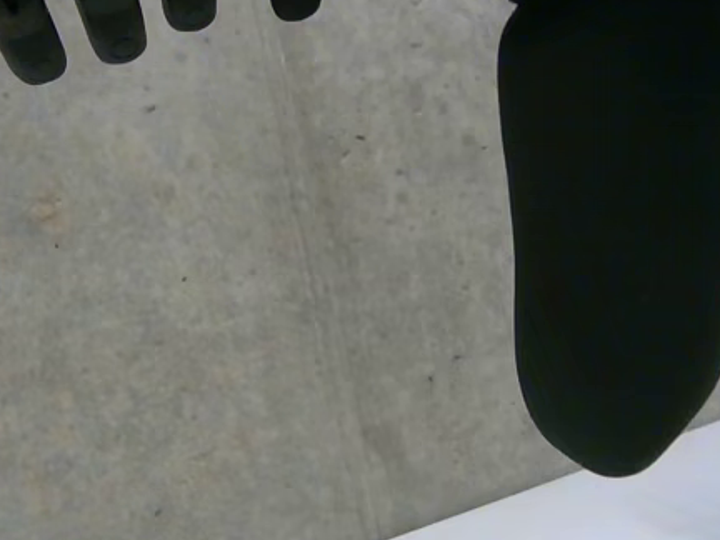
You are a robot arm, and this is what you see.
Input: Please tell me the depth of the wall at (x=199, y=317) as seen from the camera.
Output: 64.3 centimetres or so.
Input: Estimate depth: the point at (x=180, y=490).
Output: Roughly 63.7 centimetres.
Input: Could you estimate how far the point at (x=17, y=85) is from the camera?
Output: It's roughly 58.5 centimetres from the lens.
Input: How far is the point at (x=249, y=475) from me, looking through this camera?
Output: Its depth is about 65.9 centimetres.
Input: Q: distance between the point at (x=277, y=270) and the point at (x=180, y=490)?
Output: Just about 23.7 centimetres.
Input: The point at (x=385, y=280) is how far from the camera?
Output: Its depth is about 70.9 centimetres.
